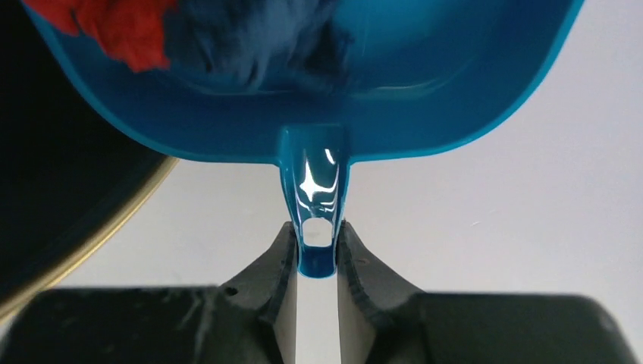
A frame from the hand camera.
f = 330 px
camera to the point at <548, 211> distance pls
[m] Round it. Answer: Roughly 0.25 m.
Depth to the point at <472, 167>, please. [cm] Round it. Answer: 25 cm from the camera.
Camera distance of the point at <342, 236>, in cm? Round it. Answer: I'd estimate 12 cm.
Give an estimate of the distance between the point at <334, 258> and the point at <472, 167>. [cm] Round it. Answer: I get 18 cm.
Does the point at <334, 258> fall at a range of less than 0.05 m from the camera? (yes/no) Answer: No.
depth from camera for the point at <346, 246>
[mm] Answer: It's 107 mm away.
